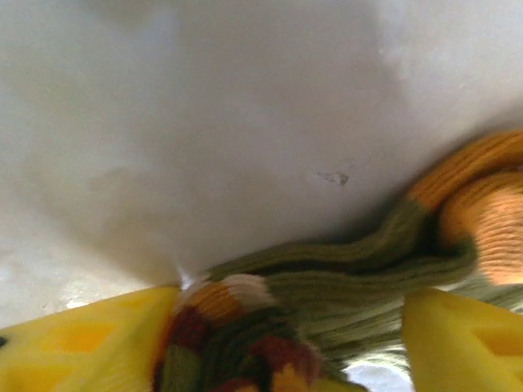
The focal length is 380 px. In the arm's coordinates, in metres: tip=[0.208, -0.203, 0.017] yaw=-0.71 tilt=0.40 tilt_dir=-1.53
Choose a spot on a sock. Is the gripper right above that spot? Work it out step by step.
Sock: pixel (370, 267)
Spot straight below the gripper: (290, 302)
Offset right in the image ≈ 0.020 m
Offset up in the image ≈ 0.009 m
Image right, in the arm's axes = (cos(yaw), sin(yaw)) = (cos(-0.71), sin(-0.71)) = (0.758, -0.652)
Image up, in the arm's axes = (-sin(yaw), cos(yaw)) = (0.652, 0.758)
Move = offset right × image right + offset up × image up = 0.020 × (0.758, -0.652) + 0.009 × (0.652, 0.758) = (0.021, -0.006) m
New position = tip + move = (0.208, -0.203) + (0.021, -0.006) = (0.229, -0.209) m
Distance to move = √(0.021² + (-0.006)²) = 0.022 m
Lined up (within 0.02 m)? 0.022 ≥ 0.02, so no
